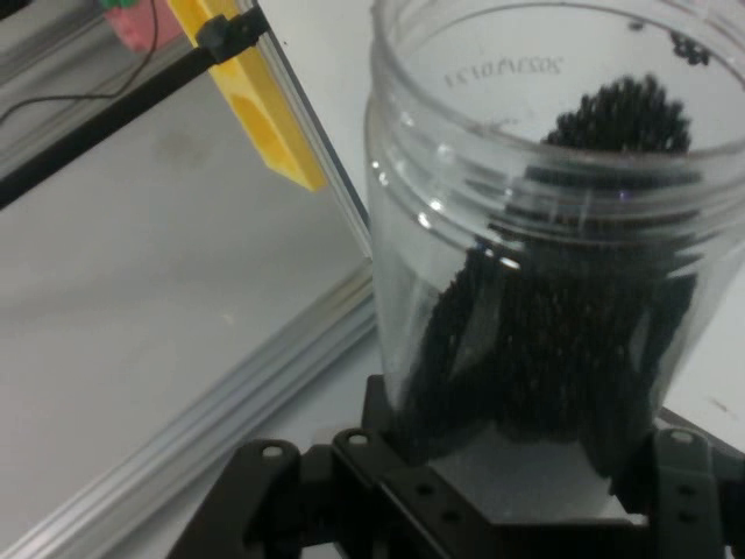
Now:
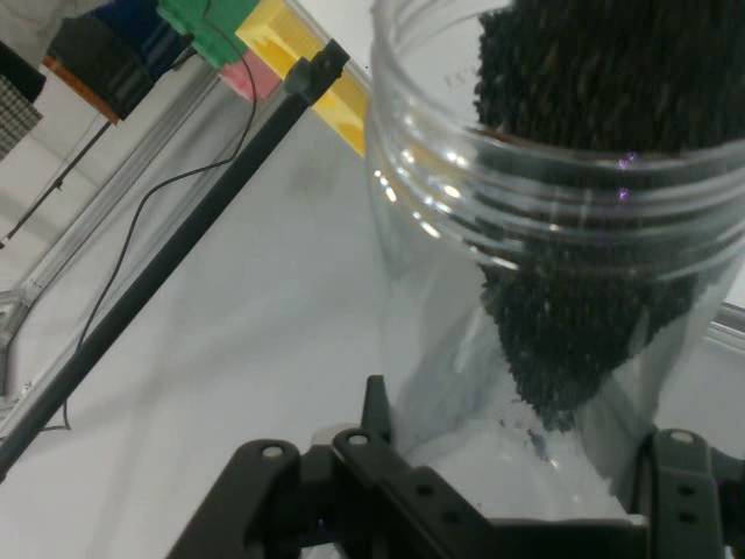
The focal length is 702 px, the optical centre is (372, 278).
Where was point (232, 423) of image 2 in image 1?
[36, 374]
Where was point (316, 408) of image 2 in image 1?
[135, 375]
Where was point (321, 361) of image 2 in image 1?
[152, 329]
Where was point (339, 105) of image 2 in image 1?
[240, 76]
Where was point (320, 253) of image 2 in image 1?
[176, 221]
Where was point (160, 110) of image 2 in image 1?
[29, 31]
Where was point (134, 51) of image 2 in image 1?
out of view
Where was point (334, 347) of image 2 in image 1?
[169, 318]
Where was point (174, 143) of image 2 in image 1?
[36, 70]
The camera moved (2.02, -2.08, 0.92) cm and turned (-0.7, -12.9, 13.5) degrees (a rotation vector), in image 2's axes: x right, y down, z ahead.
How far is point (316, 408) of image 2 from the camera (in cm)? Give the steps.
Same point in image 1: (135, 375)
Lens distortion: small
Corrected for the turn = (135, 375) rotated by (0.7, 12.9, -13.5) degrees = (327, 394)
Parallax in y = 394 - 408 = -14 px
Pixels from centre = 394 - 278 = 116 px
Depth = (focal length * move down - pixels from centre * move ahead) / parallax = (702 * (-2.08) - 116 * 0.92) / (-14) = (-1460.16 - 106.72) / (-14) = -1566.88 / (-14) = 111.9 cm
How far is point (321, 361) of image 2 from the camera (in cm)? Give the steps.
Same point in image 1: (152, 329)
Lens distortion: small
Corrected for the turn = (152, 329) rotated by (0.7, 12.9, -13.5) degrees = (331, 348)
Parallax in y = 348 - 361 = -13 px
Pixels from centre = 348 - 278 = 70 px
Depth = (focal length * move down - pixels from centre * move ahead) / parallax = (702 * (-2.08) - 70 * 0.92) / (-13) = (-1460.16 - 64.4) / (-13) = -1524.56 / (-13) = 117.3 cm
